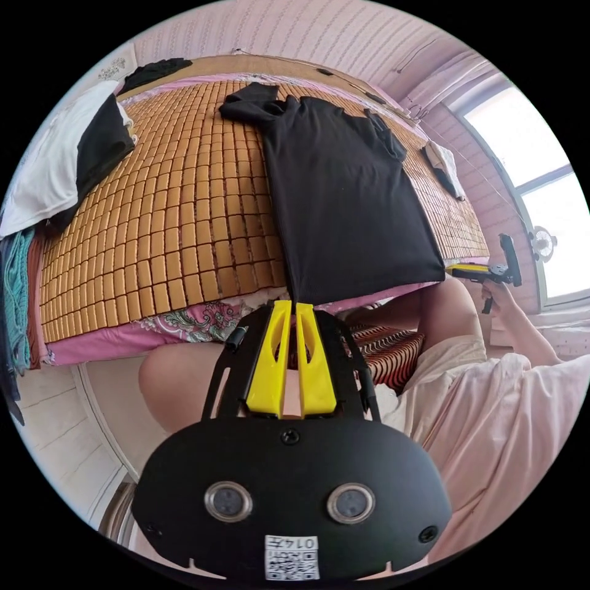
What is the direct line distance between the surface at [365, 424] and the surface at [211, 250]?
Straight line: 25.0cm.

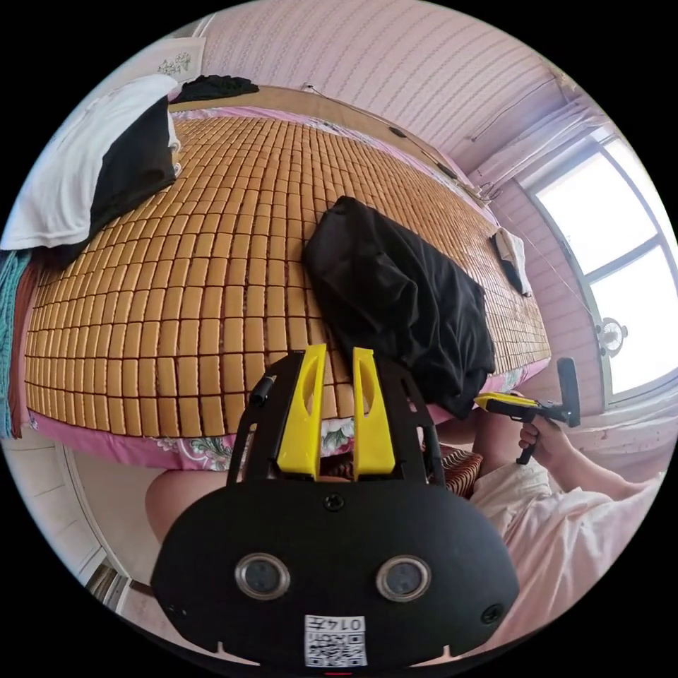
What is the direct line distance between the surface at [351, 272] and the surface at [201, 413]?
Straight line: 23.6cm.

